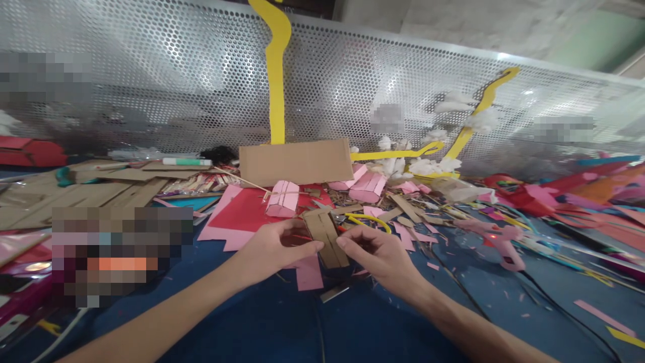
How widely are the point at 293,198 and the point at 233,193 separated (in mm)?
165

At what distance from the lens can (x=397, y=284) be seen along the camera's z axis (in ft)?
0.61

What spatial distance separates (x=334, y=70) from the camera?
41.3 centimetres

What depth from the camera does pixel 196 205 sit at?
360 millimetres

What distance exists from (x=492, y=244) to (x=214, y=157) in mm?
792

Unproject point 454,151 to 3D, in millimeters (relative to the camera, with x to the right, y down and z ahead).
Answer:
(484, -134, 550)

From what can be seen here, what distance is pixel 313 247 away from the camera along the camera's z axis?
223 millimetres

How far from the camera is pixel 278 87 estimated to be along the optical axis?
38.2 centimetres

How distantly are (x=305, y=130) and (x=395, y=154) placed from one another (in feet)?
1.06

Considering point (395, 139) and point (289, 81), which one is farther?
point (395, 139)

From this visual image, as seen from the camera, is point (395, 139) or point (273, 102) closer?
point (273, 102)

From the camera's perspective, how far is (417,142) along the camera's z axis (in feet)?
1.82

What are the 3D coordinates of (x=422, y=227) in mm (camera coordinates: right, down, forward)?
(261, 151, 387)

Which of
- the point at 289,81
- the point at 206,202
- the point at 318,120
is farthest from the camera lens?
the point at 318,120

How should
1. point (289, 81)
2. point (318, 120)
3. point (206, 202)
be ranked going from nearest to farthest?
1. point (206, 202)
2. point (289, 81)
3. point (318, 120)

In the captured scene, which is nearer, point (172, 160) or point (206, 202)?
point (206, 202)

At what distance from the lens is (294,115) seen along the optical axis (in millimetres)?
480

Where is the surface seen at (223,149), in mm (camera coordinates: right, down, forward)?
(-312, -144, 541)

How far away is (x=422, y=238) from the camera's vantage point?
1.153 ft

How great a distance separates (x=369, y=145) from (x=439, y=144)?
0.24 meters

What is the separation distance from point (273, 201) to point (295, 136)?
0.32m

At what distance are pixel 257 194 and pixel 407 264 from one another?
0.36 meters

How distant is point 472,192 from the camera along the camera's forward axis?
46.1 centimetres
